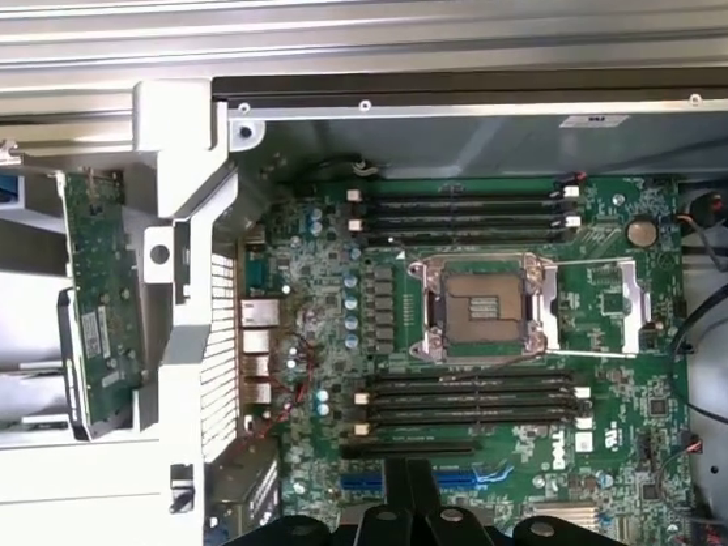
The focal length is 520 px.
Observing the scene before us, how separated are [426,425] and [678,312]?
19.3 centimetres

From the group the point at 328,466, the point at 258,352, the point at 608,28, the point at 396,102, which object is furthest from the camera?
the point at 608,28

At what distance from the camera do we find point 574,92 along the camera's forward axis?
0.696 feet

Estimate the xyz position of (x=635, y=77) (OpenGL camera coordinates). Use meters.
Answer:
(0.112, 0.081, -0.211)

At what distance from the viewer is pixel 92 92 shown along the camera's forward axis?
1.279ft

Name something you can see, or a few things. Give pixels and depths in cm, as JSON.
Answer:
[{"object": "motherboard", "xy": [603, 291], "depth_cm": 35.9}]

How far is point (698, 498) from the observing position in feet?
1.178

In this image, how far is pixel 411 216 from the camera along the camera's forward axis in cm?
36.1

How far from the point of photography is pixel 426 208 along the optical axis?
0.361m

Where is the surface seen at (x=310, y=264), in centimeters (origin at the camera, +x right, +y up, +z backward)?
(-3.7, 0.6, -36.1)

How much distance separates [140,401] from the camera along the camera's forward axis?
33.7cm

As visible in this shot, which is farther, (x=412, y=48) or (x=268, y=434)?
(x=412, y=48)

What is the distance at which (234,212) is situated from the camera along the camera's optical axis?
0.869 feet

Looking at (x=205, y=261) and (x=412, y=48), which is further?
(x=412, y=48)

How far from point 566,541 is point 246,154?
0.653 feet

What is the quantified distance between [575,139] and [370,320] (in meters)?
0.172

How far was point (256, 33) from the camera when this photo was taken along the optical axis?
39.1 centimetres

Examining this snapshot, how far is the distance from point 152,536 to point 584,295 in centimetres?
35.5
